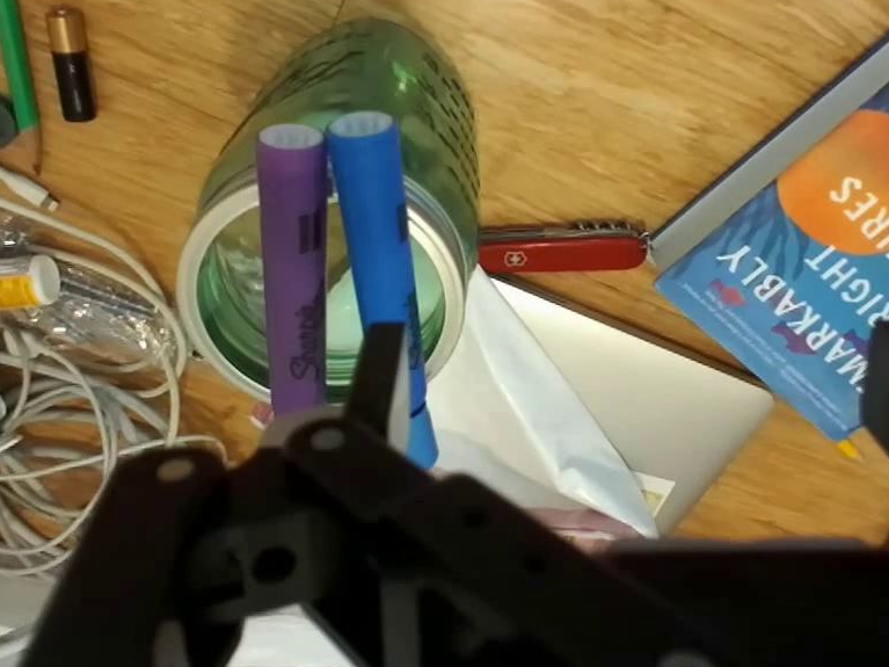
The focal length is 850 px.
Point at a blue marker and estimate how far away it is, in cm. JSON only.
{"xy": [364, 130], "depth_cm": 21.1}
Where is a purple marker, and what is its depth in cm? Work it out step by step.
Pixel: (292, 145)
Endpoints: (263, 270), (325, 268)
Size in the image = √((325 − 263)² + (270 − 268)²) = 62 px
Actual size ≈ 1.6 cm
Distance from the camera = focal length × actual size ÷ size in the image = 850 × 1.6 ÷ 62 = 21.9 cm
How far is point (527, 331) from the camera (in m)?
0.441
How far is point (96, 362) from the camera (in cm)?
45.4
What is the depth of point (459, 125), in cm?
34.1
